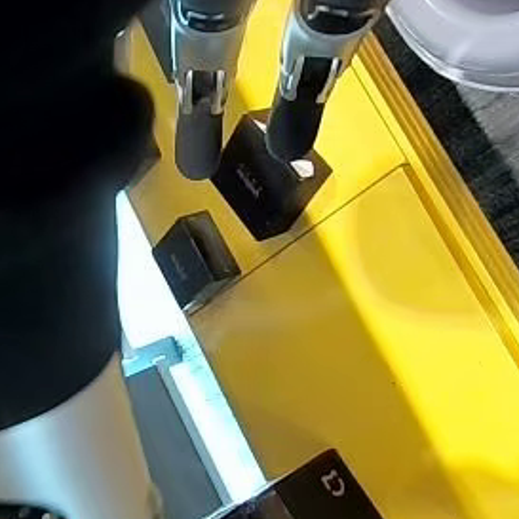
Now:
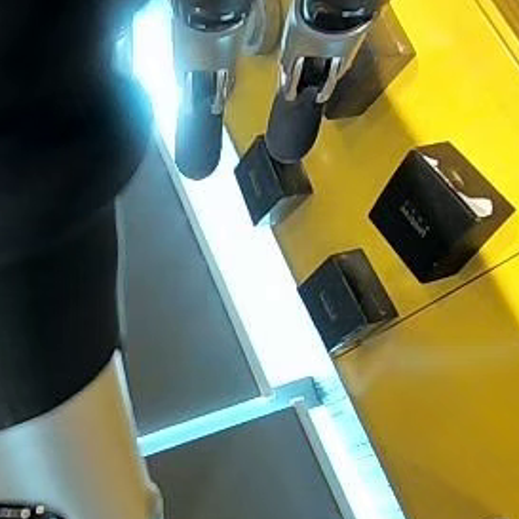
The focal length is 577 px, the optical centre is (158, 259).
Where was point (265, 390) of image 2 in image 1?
[127, 352]
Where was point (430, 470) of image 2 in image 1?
[273, 411]
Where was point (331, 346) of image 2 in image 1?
[184, 305]
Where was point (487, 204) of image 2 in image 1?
[309, 165]
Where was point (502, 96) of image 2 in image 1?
hidden
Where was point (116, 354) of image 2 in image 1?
on the gripper
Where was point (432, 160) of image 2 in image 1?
[263, 125]
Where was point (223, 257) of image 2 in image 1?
hidden
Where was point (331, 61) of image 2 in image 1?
on the gripper
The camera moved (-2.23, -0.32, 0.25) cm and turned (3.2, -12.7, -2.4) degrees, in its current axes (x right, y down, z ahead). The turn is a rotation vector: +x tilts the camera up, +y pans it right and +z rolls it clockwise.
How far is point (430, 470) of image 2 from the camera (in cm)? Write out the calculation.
Same point in image 1: (273, 411)
Lens distortion: small
With the camera's turn undone = (273, 411) rotated by (-3.2, 12.7, 2.4) degrees = (410, 467)
Disparity in x = 410 − 430 = -20 px
Pixels from centre = 410 − 158 = 252 px
Depth = (focal length × move right − pixels from centre × move ahead) ÷ disparity = (577 × (-2.23) − 252 × 0.25) ÷ (-20) = (-1286.71 − 63) ÷ (-20) = -1349.71 ÷ (-20) = 67.5 cm
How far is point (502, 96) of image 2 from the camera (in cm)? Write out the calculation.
Same point in image 1: hidden, so can't triangulate
Depth ≈ 51.0 cm
